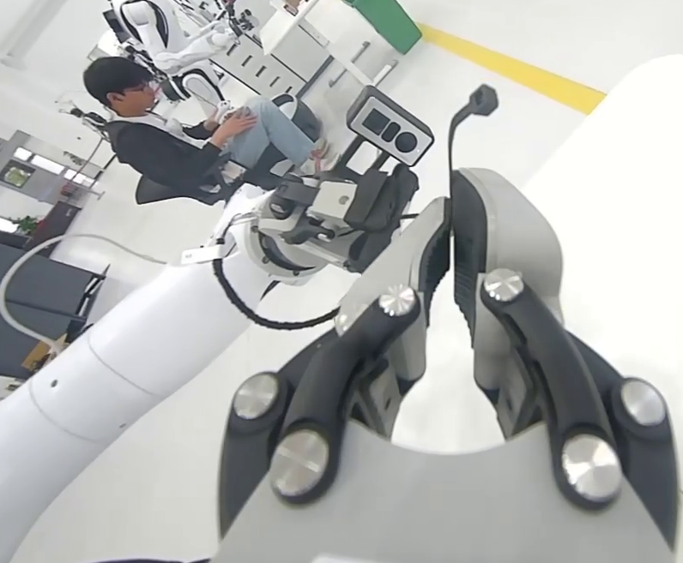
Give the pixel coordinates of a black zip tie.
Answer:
(483, 101)

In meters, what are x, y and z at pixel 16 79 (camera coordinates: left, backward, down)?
(4.229, -6.050, -2.831)

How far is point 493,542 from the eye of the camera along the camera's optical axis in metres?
0.057

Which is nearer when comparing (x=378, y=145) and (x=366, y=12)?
(x=378, y=145)

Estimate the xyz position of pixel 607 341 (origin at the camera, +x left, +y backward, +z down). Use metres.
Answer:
(-0.230, -0.304, 0.056)

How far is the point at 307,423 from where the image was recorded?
7.4 cm

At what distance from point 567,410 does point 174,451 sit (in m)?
2.687

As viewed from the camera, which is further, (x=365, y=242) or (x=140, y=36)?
(x=140, y=36)

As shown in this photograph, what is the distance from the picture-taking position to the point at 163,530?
2.271 meters

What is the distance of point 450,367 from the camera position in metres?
0.430

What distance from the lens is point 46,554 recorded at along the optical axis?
307.8 cm

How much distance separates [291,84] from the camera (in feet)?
11.335

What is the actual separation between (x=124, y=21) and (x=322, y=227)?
261.7 centimetres

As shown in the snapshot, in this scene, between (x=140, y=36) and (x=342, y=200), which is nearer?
(x=342, y=200)

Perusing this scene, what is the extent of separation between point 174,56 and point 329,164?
1.016m

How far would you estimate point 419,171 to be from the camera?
1700 millimetres

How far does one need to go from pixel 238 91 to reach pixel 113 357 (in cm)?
376.2

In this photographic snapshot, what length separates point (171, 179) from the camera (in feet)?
6.903
